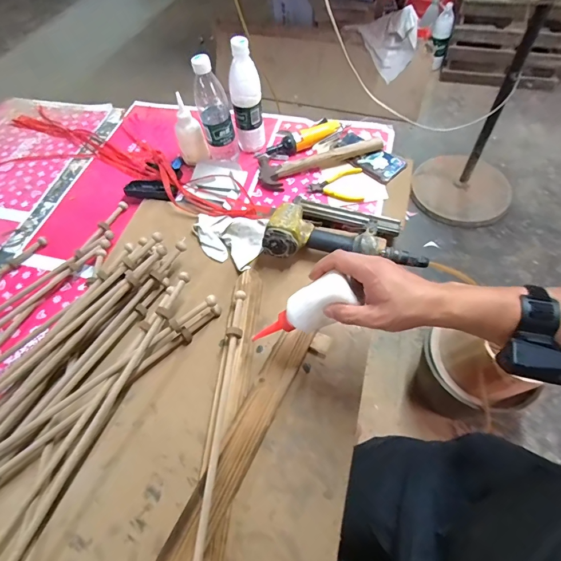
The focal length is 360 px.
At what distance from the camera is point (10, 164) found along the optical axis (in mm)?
846

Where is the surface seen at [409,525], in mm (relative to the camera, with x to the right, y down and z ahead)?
(165, 315, 463)

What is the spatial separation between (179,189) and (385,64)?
1320mm

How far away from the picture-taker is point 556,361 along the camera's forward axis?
0.362 m

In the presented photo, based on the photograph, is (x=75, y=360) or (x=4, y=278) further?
(x=4, y=278)

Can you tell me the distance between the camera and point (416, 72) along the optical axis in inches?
62.59

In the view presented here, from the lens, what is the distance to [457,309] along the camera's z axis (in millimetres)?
399

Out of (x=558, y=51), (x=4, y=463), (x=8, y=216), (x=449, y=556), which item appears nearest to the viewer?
(x=449, y=556)

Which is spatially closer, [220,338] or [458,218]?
[220,338]

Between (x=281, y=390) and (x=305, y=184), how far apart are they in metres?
0.436

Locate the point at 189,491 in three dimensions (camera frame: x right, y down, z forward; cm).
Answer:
(-11.9, 27.7, 47.4)

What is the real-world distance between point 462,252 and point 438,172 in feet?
1.216

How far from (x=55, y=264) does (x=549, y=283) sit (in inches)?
57.08

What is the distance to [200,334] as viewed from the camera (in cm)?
59.0

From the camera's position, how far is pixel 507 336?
388 mm

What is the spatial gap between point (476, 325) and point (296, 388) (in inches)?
10.18

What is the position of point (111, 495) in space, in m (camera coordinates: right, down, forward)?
(-0.224, 0.285, 0.478)

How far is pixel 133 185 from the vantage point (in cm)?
77.1

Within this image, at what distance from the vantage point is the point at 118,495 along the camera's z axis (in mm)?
477

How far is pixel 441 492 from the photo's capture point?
1.510ft

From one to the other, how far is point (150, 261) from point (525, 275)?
1241 millimetres

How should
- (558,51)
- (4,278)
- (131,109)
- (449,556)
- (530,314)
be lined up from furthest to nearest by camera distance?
(558,51), (131,109), (4,278), (449,556), (530,314)

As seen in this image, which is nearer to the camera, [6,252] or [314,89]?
[6,252]
